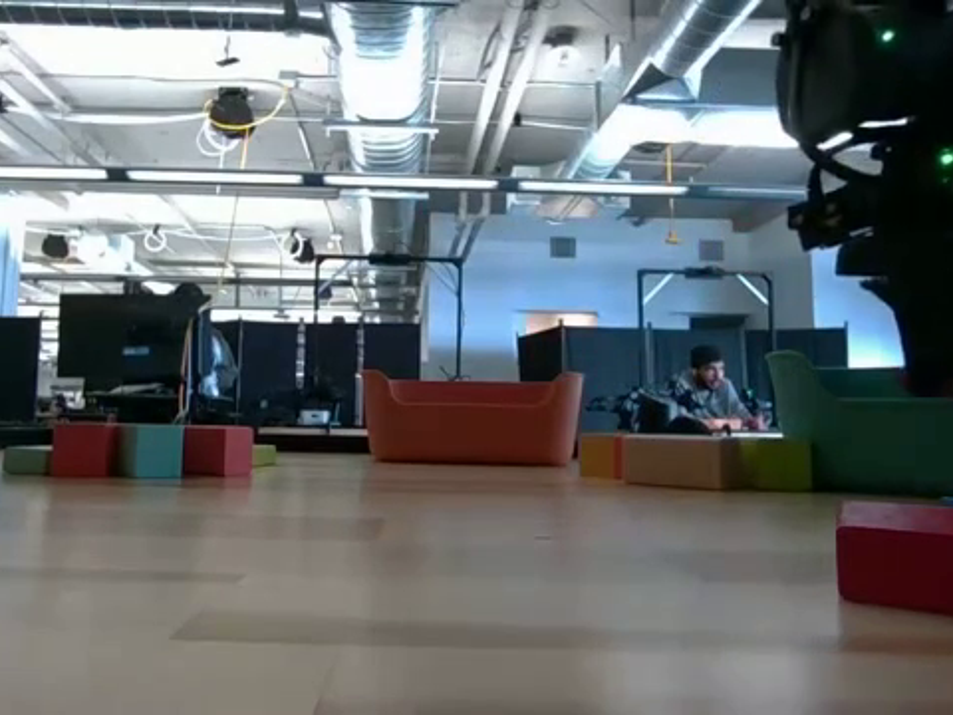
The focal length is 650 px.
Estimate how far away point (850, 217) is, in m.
0.39
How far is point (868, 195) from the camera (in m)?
0.39
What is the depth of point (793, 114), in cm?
35.4
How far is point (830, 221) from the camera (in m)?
0.39
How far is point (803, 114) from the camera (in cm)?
34.8
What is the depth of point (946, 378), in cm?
37.0
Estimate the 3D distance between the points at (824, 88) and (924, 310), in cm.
14.1
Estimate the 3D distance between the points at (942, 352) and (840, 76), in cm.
16.7
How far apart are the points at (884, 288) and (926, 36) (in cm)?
12.7
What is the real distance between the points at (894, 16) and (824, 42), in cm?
2.9
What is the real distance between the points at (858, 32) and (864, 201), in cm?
11.2
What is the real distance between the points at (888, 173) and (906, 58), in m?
0.08
